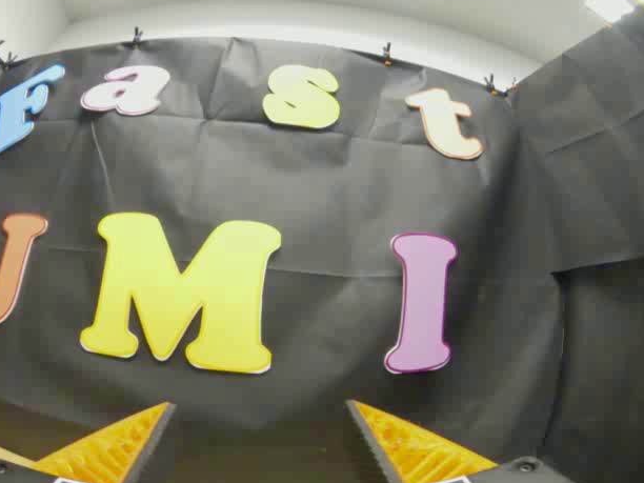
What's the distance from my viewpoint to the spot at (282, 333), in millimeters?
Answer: 793 millimeters
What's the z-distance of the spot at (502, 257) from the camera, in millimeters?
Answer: 1048 millimeters
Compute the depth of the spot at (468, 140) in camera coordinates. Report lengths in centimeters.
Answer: 128.8 centimeters
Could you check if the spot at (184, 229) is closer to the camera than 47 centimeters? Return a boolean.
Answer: False
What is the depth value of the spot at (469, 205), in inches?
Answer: 43.7 inches
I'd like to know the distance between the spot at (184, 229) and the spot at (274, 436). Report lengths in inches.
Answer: 25.1 inches
